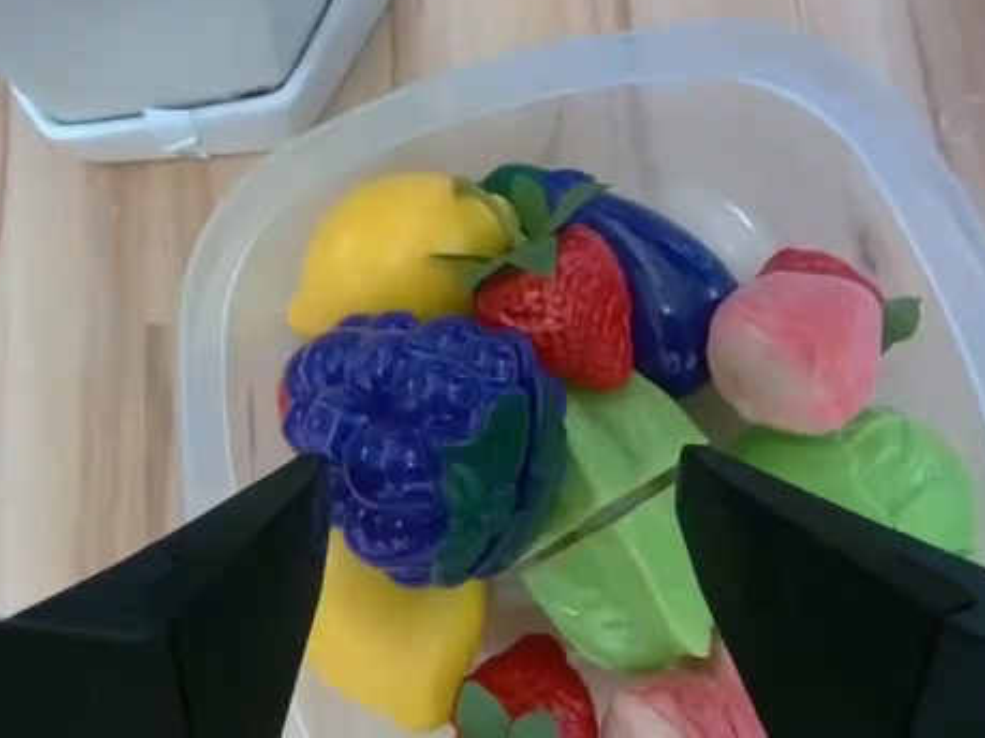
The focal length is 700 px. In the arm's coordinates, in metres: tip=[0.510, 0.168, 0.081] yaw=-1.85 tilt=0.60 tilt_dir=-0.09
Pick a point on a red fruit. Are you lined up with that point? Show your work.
Red fruit: at (526, 676)
Going straight down, the gripper lands at: (500, 481)
Error right in the picture ≈ 0.003 m
Error up in the picture ≈ -0.037 m
Picture right, in the arm's axes = (cos(yaw), sin(yaw)) = (cos(-1.85), sin(-1.85)) = (-0.276, -0.961)
Picture up, in the arm's axes = (-sin(yaw), cos(yaw)) = (0.961, -0.276)
Move = error right × picture right + error up × picture up = 0.003 × (-0.276, -0.961) + (-0.037) × (0.961, -0.276) = (-0.036, 0.007) m
New position = tip + move = (0.510, 0.168) + (-0.036, 0.007) = (0.474, 0.175) m
Length of the move = √((-0.036)² + 0.007²) = 0.037 m
Lined up (within 0.02 m)? 0.037 ≥ 0.02, so no
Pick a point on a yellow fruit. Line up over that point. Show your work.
Yellow fruit: at (408, 215)
Going straight down, the gripper lands at: (500, 481)
Error right in the picture ≈ -0.019 m
Error up in the picture ≈ 0.059 m
Picture right, in the arm's axes = (cos(yaw), sin(yaw)) = (cos(-1.85), sin(-1.85)) = (-0.276, -0.961)
Picture up, in the arm's axes = (-sin(yaw), cos(yaw)) = (0.961, -0.276)
Move = error right × picture right + error up × picture up = -0.019 × (-0.276, -0.961) + 0.059 × (0.961, -0.276) = (0.062, 0.002) m
New position = tip + move = (0.510, 0.168) + (0.062, 0.002) = (0.572, 0.170) m
Length of the move = √(0.062² + 0.002²) = 0.062 m
Lined up before the move (within 0.02 m)? 0.062 ≥ 0.02, so no
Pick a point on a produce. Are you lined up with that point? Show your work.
Produce: at (425, 402)
Going straight down, the gripper lands at: (500, 481)
Error right in the picture ≈ -0.011 m
Error up in the picture ≈ 0.012 m
Picture right, in the arm's axes = (cos(yaw), sin(yaw)) = (cos(-1.85), sin(-1.85)) = (-0.276, -0.961)
Picture up, in the arm's axes = (-sin(yaw), cos(yaw)) = (0.961, -0.276)
Move = error right × picture right + error up × picture up = -0.011 × (-0.276, -0.961) + 0.012 × (0.961, -0.276) = (0.015, 0.007) m
New position = tip + move = (0.510, 0.168) + (0.015, 0.007) = (0.525, 0.175) m
Length of the move = √(0.015² + 0.007²) = 0.017 m
Lined up (within 0.02 m)? 0.017 < 0.02, so yes
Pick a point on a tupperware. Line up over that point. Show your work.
Tupperware: at (737, 127)
Going straight down, the gripper lands at: (500, 481)
Error right in the picture ≈ 0.066 m
Error up in the picture ≈ 0.102 m
Picture right, in the arm's axes = (cos(yaw), sin(yaw)) = (cos(-1.85), sin(-1.85)) = (-0.276, -0.961)
Picture up, in the arm's axes = (-sin(yaw), cos(yaw)) = (0.961, -0.276)
Move = error right × picture right + error up × picture up = 0.066 × (-0.276, -0.961) + 0.102 × (0.961, -0.276) = (0.080, -0.092) m
New position = tip + move = (0.510, 0.168) + (0.080, -0.092) = (0.590, 0.076) m
Length of the move = √(0.080² + (-0.092)²) = 0.122 m
Lined up before the move (within 0.02 m)? 0.122 ≥ 0.02, so no
